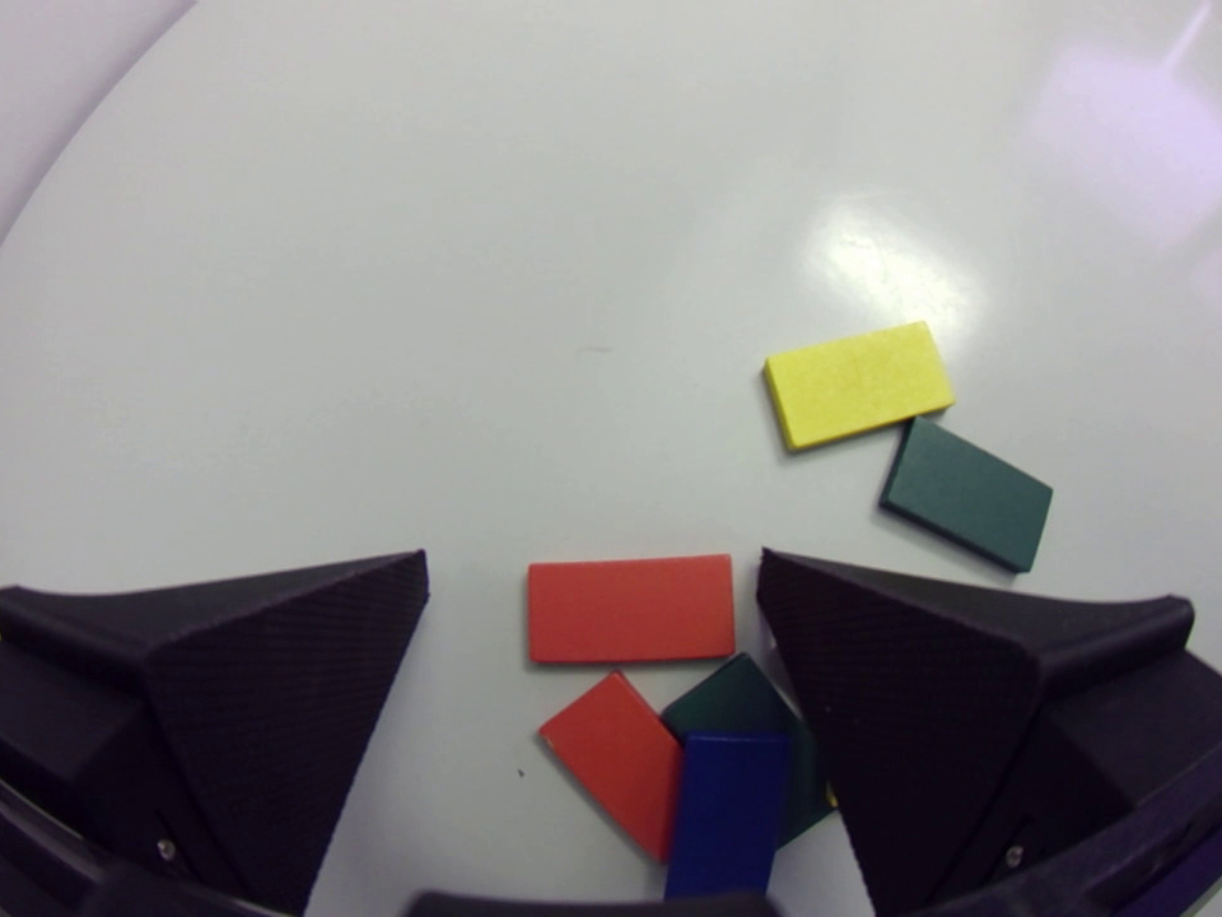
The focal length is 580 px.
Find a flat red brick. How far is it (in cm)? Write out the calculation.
Pixel: (632, 609)
Edges: (527, 616), (733, 606)
Size in the image = √((733 − 527)² + (616 − 606)²) = 206 px
Actual size ≈ 4.2 cm
Distance from the camera = focal length × actual size ÷ size in the image = 580 × 4.2 ÷ 206 = 11.8 cm
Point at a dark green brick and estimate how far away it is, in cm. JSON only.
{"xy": [742, 699], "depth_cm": 10.4}
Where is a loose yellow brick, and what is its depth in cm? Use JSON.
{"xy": [858, 383], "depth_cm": 11.6}
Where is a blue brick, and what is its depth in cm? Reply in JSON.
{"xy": [726, 810], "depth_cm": 9.1}
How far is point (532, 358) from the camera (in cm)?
13.5
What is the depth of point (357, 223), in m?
0.156
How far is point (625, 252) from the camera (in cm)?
13.9
